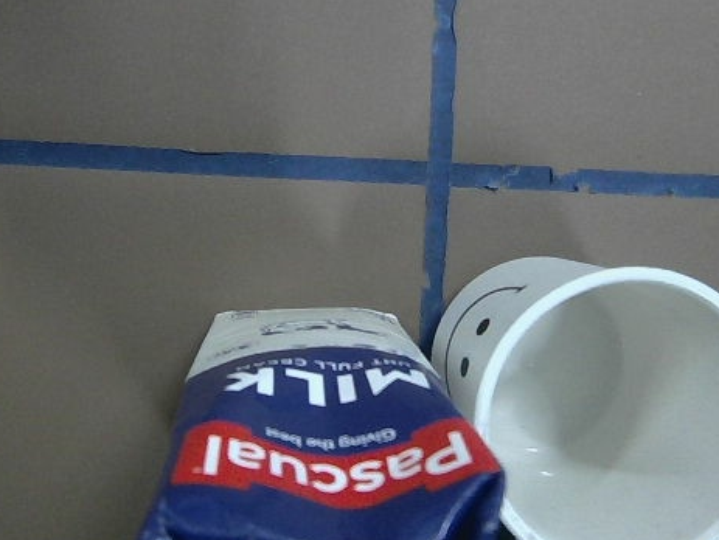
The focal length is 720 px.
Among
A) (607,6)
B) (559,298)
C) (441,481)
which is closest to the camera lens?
(441,481)

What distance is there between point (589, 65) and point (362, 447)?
8.01 inches

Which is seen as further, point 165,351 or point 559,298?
point 165,351

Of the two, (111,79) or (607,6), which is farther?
(607,6)

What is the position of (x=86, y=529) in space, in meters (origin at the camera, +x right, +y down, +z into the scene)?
(-0.110, 0.105, 0.292)

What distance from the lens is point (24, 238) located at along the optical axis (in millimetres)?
277

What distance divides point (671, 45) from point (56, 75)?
9.78 inches

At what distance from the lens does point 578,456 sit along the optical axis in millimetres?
286

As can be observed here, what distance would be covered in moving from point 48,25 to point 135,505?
0.634 feet

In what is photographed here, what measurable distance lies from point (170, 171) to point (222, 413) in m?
0.136

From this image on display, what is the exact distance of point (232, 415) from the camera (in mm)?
174

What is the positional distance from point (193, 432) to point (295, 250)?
0.131 m

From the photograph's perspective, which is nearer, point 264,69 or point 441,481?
point 441,481

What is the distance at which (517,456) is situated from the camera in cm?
29.1

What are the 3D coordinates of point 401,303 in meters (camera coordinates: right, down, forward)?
(0.017, 0.014, 0.298)

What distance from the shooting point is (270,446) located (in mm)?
164

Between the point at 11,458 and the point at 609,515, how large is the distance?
225 mm

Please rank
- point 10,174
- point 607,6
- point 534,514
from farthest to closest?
point 607,6 > point 10,174 > point 534,514

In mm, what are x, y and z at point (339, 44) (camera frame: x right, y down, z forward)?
(-8, -90, 284)

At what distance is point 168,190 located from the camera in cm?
28.2

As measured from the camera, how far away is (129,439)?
11.42 inches

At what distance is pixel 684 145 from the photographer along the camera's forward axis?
30.6cm

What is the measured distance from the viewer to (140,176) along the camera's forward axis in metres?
0.280
